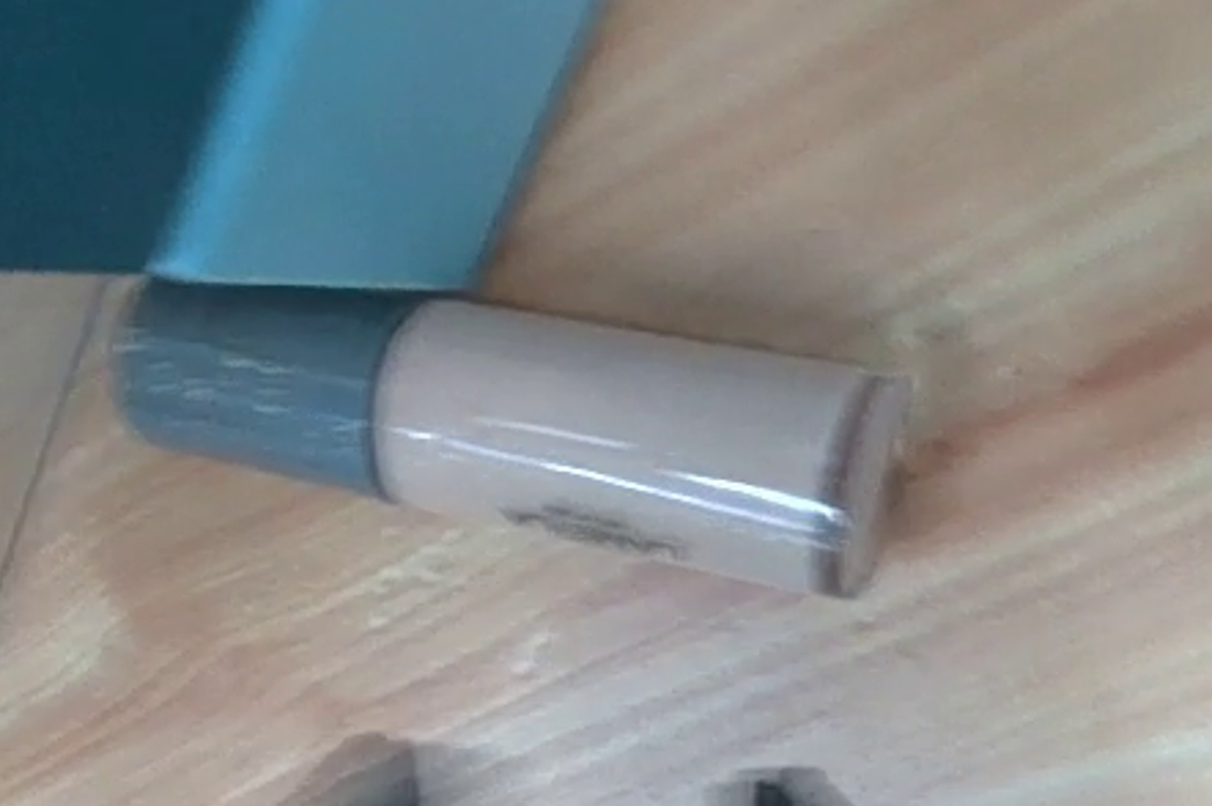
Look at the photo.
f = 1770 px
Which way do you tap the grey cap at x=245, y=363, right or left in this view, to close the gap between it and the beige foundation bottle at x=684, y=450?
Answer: Right.
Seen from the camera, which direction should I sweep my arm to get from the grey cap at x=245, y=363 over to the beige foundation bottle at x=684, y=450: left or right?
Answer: Right.
